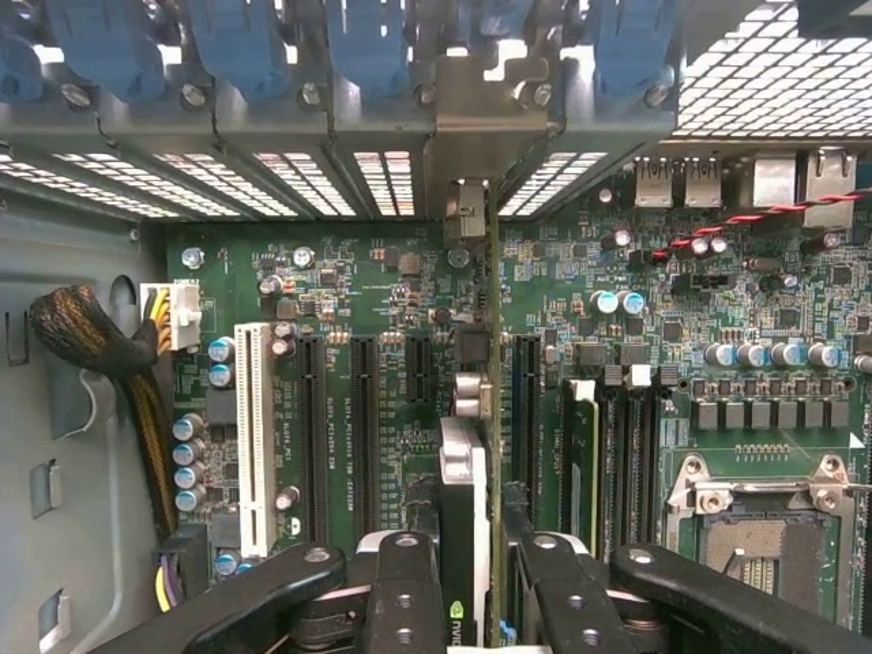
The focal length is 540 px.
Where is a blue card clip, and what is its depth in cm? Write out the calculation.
Pixel: (367, 41)
Opposite edges: (331, 51), (407, 45)
Size in the image = √((407 - 331)² + (51 - 45)²) = 76 px
True size ≈ 1.2 cm
Depth = focal length · true size / size in the image = 540 · 1.2 / 76 = 8.5 cm
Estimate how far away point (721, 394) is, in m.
0.208
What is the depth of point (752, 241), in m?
0.205
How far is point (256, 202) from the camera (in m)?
0.163
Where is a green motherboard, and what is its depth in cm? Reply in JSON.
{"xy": [653, 354], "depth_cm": 20.7}
